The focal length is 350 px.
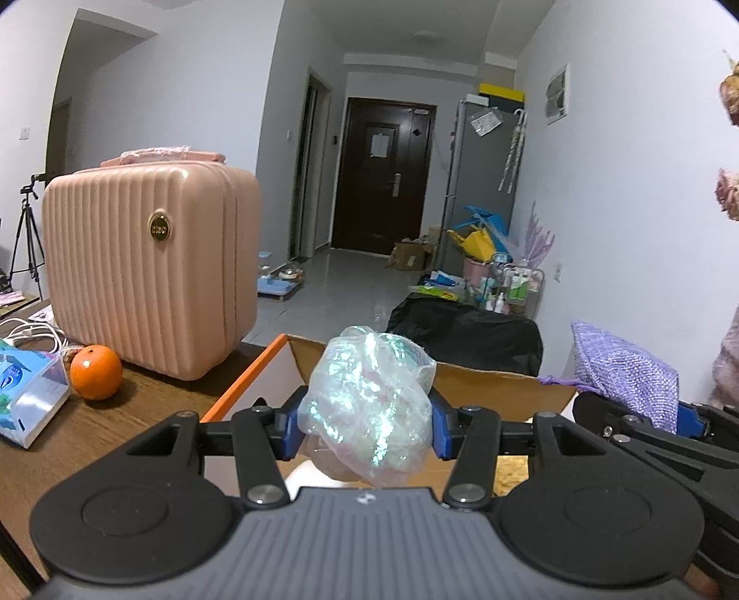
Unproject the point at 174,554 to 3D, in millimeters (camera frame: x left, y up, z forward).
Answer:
(30, -38, 37)

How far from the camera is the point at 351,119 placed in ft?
13.57

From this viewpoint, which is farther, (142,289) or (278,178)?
(278,178)

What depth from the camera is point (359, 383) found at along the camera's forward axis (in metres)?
0.12

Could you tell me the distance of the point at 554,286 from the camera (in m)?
1.56

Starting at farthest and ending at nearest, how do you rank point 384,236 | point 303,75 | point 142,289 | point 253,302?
point 384,236 > point 303,75 > point 253,302 > point 142,289

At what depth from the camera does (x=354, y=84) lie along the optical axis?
3.89 m

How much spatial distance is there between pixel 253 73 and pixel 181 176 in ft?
8.44

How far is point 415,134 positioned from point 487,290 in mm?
2951

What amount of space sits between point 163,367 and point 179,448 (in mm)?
311

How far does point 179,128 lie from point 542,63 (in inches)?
113.84

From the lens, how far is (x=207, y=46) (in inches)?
79.13

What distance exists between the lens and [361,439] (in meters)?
0.10

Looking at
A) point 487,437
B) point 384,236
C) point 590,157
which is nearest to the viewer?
point 487,437

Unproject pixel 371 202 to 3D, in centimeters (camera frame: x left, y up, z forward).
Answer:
(-4.4, 142.9, 448.6)

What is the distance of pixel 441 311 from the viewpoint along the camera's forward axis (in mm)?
1099

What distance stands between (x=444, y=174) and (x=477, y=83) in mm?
1303

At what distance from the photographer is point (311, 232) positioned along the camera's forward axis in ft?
12.51

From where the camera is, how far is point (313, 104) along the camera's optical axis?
3.27m

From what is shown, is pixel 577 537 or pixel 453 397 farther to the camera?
pixel 453 397

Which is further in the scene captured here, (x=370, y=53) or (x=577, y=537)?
(x=370, y=53)

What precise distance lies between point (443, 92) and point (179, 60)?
3.17m

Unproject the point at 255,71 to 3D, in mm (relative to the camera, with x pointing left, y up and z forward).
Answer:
(851, 1802, 2071)
